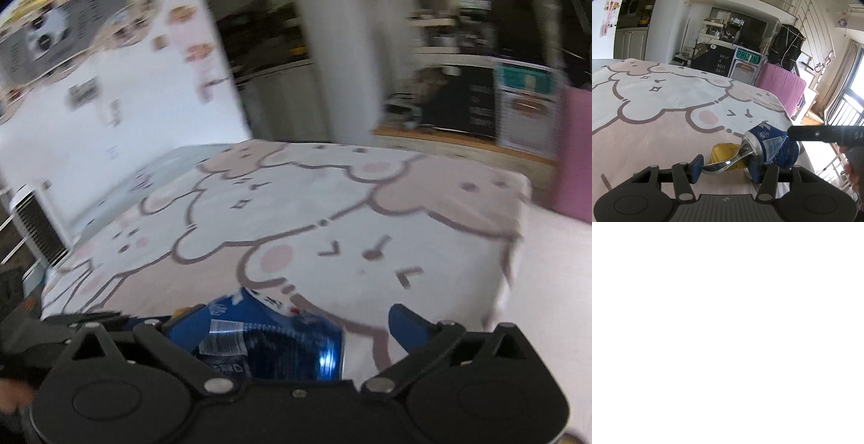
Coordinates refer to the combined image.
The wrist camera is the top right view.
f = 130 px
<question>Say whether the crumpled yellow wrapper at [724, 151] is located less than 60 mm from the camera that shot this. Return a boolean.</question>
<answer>false</answer>
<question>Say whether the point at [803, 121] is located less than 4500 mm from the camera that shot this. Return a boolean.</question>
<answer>true</answer>
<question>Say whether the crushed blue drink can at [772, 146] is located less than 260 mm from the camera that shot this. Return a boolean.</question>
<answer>true</answer>
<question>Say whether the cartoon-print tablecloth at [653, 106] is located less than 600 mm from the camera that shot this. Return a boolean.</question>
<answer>true</answer>
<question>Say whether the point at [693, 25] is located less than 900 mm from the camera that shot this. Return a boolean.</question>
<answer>false</answer>
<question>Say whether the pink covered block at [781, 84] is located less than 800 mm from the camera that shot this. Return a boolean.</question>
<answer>false</answer>
